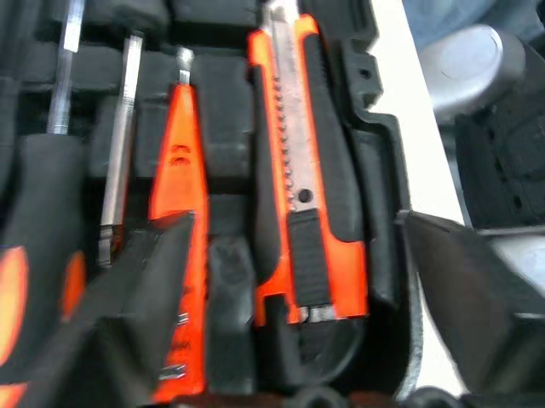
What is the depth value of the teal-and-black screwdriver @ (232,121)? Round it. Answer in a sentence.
This image doesn't seem to have a teal-and-black screwdriver in it.

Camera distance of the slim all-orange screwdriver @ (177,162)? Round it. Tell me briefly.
11 cm from the camera.

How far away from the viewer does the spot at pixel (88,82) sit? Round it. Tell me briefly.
12 cm.

